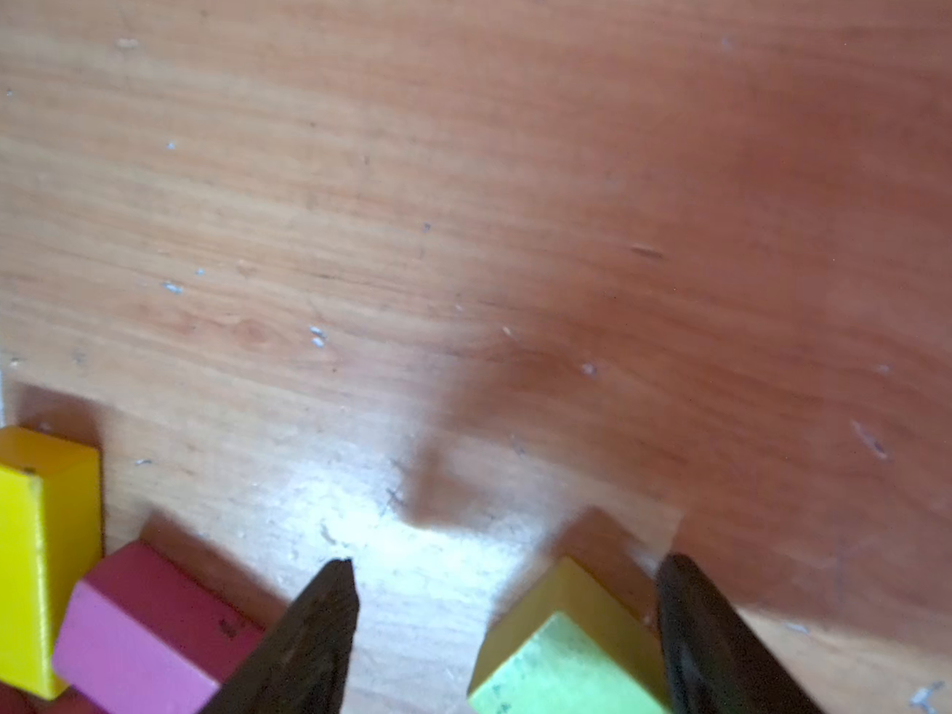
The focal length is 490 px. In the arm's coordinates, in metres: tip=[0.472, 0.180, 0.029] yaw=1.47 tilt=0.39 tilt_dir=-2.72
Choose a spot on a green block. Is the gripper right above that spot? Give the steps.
Green block: pixel (570, 682)
Where the gripper would land: (524, 555)
Error right in the image ≈ 0.012 m
Error up in the image ≈ -0.013 m
Image right, in the arm's axes = (cos(yaw), sin(yaw)) = (cos(1.47), sin(1.47)) = (0.101, 0.995)
Image up, in the arm's axes = (-sin(yaw), cos(yaw)) = (-0.995, 0.101)
Move = error right × image right + error up × image up = 0.012 × (0.101, 0.995) + (-0.013) × (-0.995, 0.101) = (0.014, 0.011) m
New position = tip + move = (0.472, 0.180) + (0.014, 0.011) = (0.486, 0.191) m
Length of the move = √(0.014² + 0.011²) = 0.018 m
Lined up (within 0.02 m)? 0.018 < 0.02, so yes
